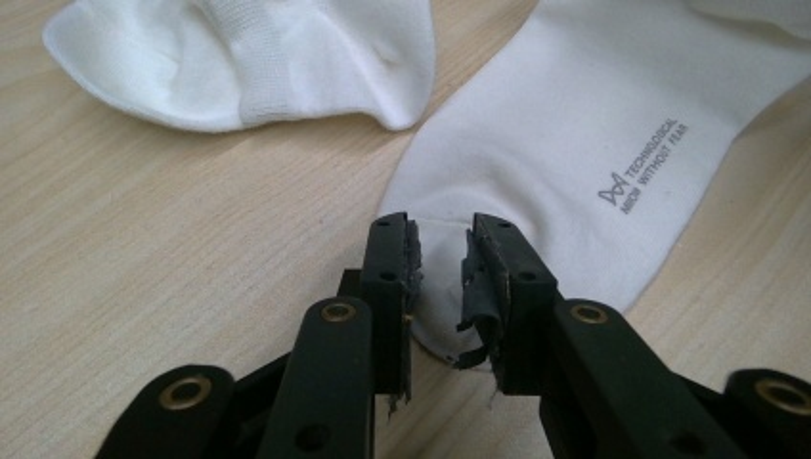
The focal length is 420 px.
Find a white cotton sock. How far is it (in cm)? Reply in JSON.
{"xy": [215, 65], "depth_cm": 13.3}
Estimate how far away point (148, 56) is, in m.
0.14
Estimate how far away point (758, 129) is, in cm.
14.2
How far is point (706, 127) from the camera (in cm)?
13.9
